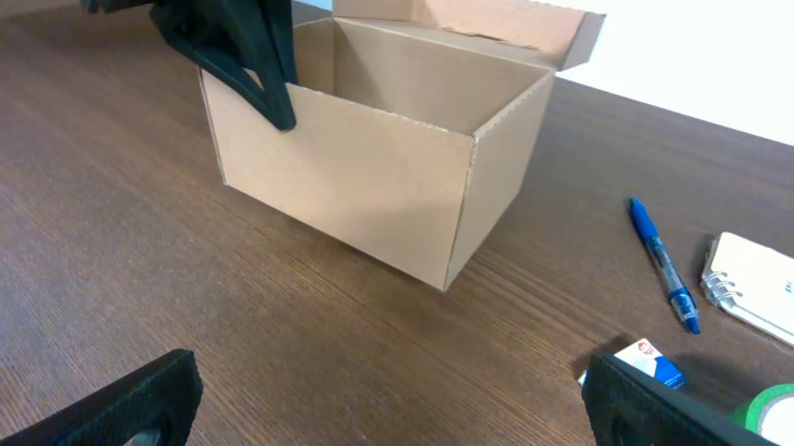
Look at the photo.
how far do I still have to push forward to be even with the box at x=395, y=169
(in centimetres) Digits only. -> 13.0
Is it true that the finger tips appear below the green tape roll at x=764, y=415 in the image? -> no
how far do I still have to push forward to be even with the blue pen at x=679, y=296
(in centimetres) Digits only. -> 16.8
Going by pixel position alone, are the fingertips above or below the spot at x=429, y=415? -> above
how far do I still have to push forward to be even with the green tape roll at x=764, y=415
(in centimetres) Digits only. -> 6.2
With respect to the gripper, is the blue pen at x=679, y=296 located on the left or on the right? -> right
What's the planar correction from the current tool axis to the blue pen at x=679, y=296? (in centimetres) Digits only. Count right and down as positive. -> (+20.4, +9.7)
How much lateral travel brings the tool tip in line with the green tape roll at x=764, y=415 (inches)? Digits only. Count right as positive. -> +6.8
